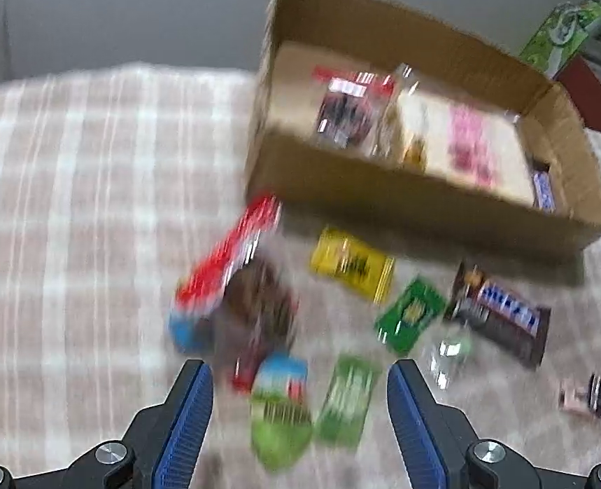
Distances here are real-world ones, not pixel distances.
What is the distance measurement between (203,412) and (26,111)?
0.24 metres

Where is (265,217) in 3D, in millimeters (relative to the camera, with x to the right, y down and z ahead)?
(-14, -10, 166)

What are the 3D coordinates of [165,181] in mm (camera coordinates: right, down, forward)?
(-77, -36, 236)

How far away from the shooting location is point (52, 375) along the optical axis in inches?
6.70

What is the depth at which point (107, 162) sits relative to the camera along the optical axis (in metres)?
0.23

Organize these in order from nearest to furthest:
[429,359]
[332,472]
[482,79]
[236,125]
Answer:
[332,472], [429,359], [236,125], [482,79]

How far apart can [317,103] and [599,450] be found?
0.32 meters

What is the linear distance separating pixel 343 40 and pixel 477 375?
0.26 metres

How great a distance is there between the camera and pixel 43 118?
231 mm

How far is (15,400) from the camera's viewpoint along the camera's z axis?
0.16 meters

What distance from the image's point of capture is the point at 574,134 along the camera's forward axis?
0.991 ft

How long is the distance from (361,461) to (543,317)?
153mm

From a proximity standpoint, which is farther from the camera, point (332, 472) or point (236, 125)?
point (236, 125)

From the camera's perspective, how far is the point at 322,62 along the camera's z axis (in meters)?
0.32

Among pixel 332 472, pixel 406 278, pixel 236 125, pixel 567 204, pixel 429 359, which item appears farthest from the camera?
pixel 567 204

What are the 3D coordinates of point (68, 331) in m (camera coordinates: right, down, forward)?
(-0.112, 0.041, 0.182)

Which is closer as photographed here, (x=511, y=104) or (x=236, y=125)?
(x=236, y=125)

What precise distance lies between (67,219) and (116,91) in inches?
3.98

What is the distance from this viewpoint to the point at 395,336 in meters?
0.23

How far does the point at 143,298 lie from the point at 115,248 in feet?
0.10

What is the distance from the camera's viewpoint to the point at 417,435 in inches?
3.47

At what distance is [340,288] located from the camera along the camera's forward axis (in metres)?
0.23

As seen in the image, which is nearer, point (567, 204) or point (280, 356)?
point (280, 356)
